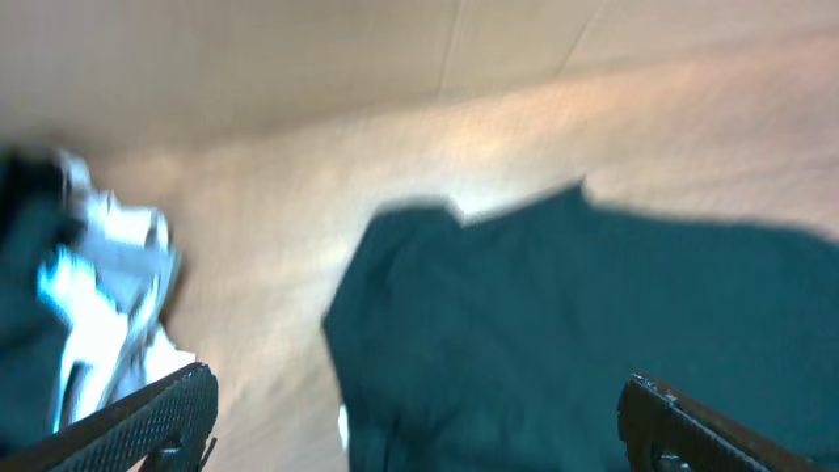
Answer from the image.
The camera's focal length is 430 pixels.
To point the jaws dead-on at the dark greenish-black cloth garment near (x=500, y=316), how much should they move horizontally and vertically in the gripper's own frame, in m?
To center the dark greenish-black cloth garment near (x=500, y=316) on the tool axis, the gripper moves 0.075 m right and 0.174 m down.
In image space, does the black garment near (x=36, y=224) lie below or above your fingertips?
The black garment near (x=36, y=224) appears above the fingertips in the picture.
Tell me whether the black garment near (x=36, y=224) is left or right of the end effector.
Aligning the TCP with the black garment near (x=36, y=224) requires a shift to the left.
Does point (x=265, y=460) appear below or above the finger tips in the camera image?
Point (x=265, y=460) appears below the finger tips in the camera image.
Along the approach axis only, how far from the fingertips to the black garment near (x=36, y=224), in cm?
The gripper's remaining advance to be level with the black garment near (x=36, y=224) is 18.9 cm.
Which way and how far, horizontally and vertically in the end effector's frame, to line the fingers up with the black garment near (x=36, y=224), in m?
To center the black garment near (x=36, y=224) on the tool axis, the gripper moves 0.261 m left and 0.046 m down.
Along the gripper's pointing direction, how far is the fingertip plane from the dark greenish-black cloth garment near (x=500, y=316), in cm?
Only counting the approach direction, the dark greenish-black cloth garment near (x=500, y=316) is forward of the fingertip plane by 26.0 cm.
